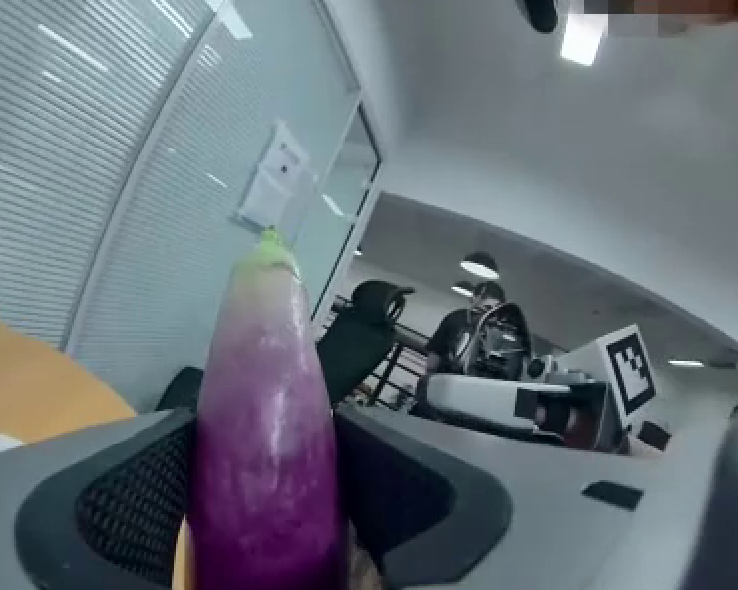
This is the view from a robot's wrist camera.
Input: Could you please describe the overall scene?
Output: The photograph presents a tilted view of an indoor, office-like space, with a purple eggplant with a green top held upright in a gripper in the foreground. A glass partition with a paper notice stands on the left, while a dark chair, a person in dark clothing and some robotic equipment appear in the background. Lamps are visible on the ceiling.
Input: Looking at this photo, is the eggplant at [266, 465] farther from the camera than pixel [449, 276]? Answer yes or no.
Output: no
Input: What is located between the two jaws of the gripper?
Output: An eggplant is located between the two jaws of the gripper.
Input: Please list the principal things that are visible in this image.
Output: The image shows a purple vegetable, gripper jaws, a glass partition, a dark office chair, a person, ceiling lights and a device bearing a black-and-white square marker.
